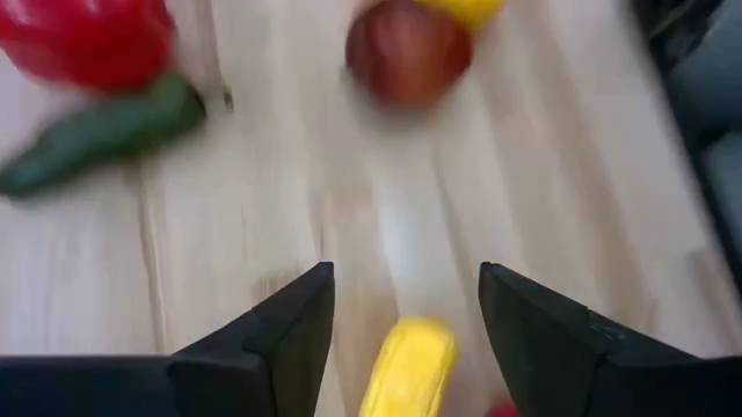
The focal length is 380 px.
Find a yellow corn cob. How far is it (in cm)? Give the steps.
Position in the image: (408, 370)
Opposite edges: (376, 361), (446, 384)
Size in pixels = sqrt((446 - 376)^2 + (384 - 361)^2) = 74 px
Real size: about 3.9 cm
Distance = focal length * real size / size in pixels = 380 * 3.9 / 74 = 20.0 cm
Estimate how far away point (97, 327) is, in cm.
21.6
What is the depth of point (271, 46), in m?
0.264
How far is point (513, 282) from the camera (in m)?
0.090
